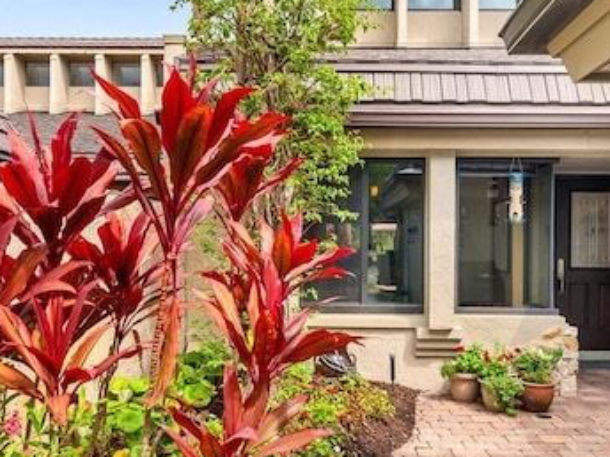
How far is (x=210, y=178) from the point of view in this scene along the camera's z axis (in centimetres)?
180

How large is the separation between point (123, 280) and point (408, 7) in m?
12.4

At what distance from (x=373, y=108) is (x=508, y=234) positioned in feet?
7.25

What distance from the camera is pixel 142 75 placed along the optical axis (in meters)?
15.1

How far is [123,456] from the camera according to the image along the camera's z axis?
285cm

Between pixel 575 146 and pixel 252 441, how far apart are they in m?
5.46

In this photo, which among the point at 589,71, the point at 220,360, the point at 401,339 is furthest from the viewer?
the point at 401,339

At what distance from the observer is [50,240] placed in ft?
6.34

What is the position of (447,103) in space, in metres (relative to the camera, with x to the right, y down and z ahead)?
(1.63, -1.40, 5.88)

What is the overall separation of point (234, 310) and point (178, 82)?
809 mm

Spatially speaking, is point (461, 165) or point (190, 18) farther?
point (461, 165)

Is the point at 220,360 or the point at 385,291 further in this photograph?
the point at 385,291

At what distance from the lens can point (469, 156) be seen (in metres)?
6.06

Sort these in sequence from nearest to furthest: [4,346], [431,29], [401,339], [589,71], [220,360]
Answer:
1. [4,346]
2. [589,71]
3. [220,360]
4. [401,339]
5. [431,29]

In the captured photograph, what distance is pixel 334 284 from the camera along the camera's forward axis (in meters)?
6.13

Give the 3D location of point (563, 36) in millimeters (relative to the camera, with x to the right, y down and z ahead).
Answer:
(1300, -962, 2594)

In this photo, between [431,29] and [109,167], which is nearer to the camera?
[109,167]

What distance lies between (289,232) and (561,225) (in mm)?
6604

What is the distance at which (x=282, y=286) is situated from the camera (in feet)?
6.62

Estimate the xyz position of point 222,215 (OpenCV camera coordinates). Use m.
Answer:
(-0.34, -0.05, 2.26)

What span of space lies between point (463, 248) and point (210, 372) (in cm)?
344

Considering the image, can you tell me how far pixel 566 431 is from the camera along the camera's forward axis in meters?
4.54

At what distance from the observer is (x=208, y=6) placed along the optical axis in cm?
451
